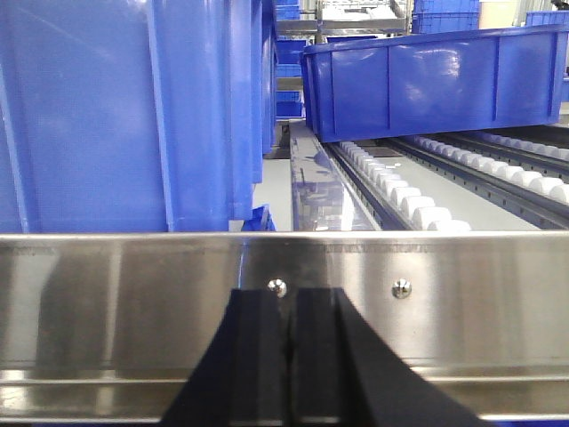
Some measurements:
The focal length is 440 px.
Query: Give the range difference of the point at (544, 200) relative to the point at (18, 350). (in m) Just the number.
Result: 0.203
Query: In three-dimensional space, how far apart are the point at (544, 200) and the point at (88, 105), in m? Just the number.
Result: 0.396
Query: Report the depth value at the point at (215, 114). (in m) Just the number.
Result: 0.213
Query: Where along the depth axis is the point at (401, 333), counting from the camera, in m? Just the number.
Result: 0.212
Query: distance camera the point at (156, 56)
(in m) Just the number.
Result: 0.195
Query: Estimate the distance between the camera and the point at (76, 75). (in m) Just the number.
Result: 0.201
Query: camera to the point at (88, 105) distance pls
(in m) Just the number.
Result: 0.204
